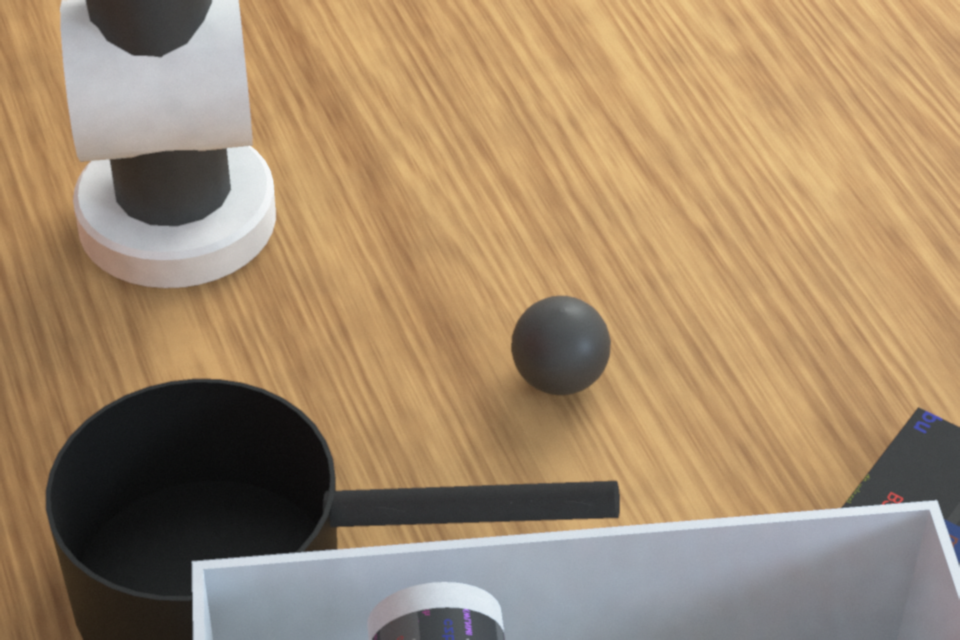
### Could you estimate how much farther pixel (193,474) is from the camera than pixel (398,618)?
Approximately 0.29 metres.

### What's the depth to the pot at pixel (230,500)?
Approximately 1.35 metres.

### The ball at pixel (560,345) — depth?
Approximately 1.37 metres.

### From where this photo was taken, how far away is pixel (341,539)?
Approximately 1.33 metres.

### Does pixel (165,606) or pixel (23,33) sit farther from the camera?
Pixel (23,33).

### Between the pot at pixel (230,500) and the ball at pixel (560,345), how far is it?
Approximately 0.24 metres.

